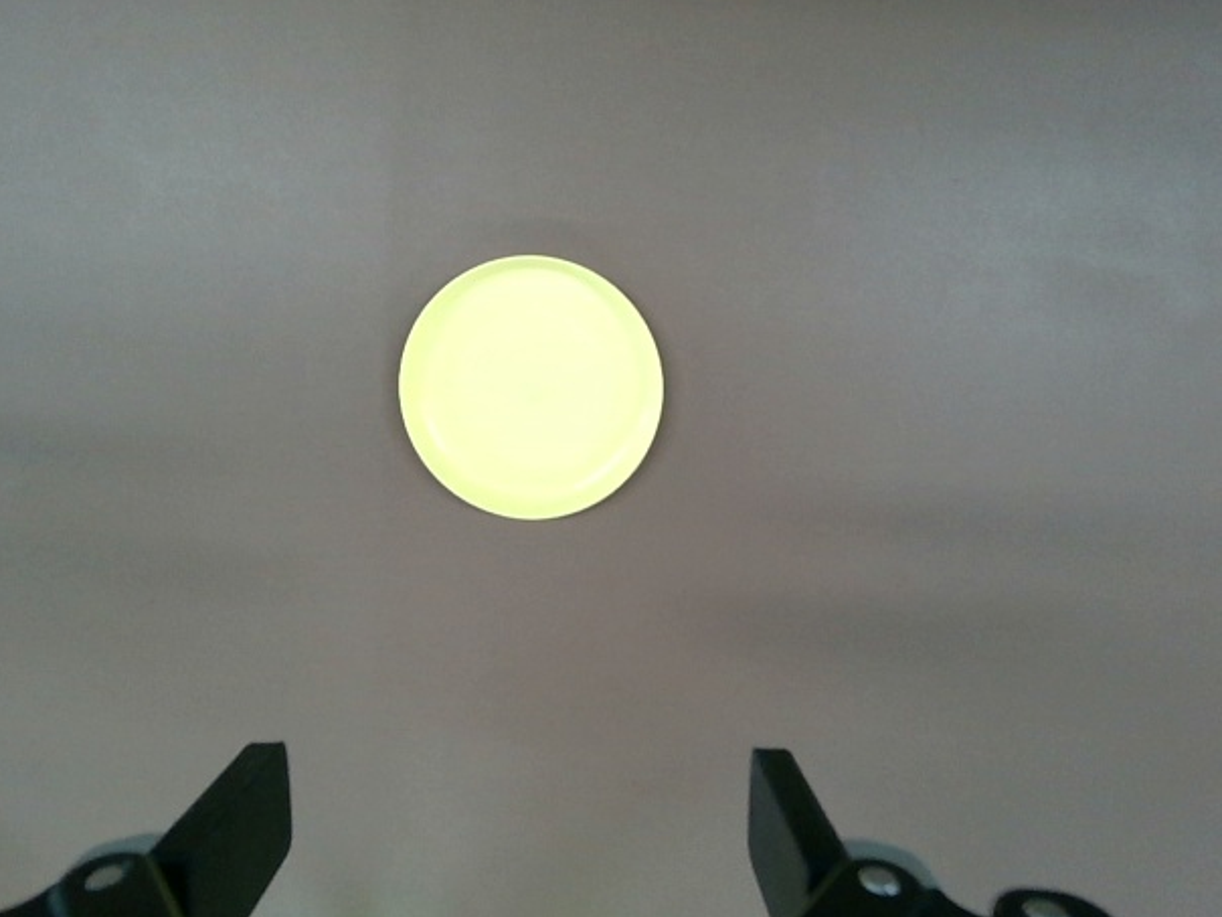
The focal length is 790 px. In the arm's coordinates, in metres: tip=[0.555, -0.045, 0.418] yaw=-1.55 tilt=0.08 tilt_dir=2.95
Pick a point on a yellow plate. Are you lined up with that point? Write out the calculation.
Yellow plate: at (531, 379)
Spot straight below the gripper: (568, 454)
Offset right in the picture ≈ -0.026 m
Offset up in the picture ≈ 0.055 m
Picture right, in the arm's axes = (cos(yaw), sin(yaw)) = (cos(-1.55), sin(-1.55)) = (0.021, -1.000)
Picture up, in the arm's axes = (-sin(yaw), cos(yaw)) = (1.000, 0.021)
Move = offset right × picture right + offset up × picture up = -0.026 × (0.021, -1.000) + 0.055 × (1.000, 0.021) = (0.054, 0.027) m
New position = tip + move = (0.555, -0.045) + (0.054, 0.027) = (0.609, -0.018) m
Distance to move = √(0.054² + 0.027²) = 0.060 m
Lined up (within 0.02 m)? 0.060 ≥ 0.02, so no
